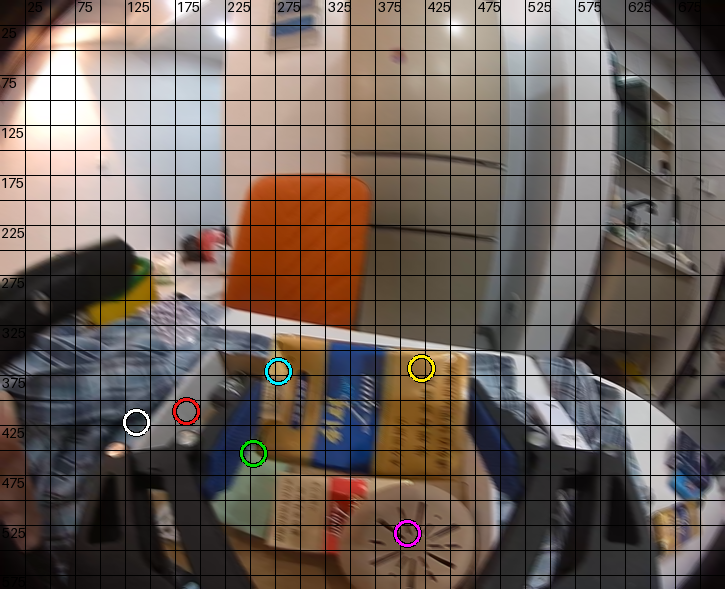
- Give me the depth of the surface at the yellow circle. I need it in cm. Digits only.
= 10
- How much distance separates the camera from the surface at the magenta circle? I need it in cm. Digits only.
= 11
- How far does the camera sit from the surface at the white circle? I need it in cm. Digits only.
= 19
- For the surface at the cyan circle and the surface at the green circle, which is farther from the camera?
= surface at the green circle
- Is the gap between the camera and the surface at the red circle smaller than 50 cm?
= yes
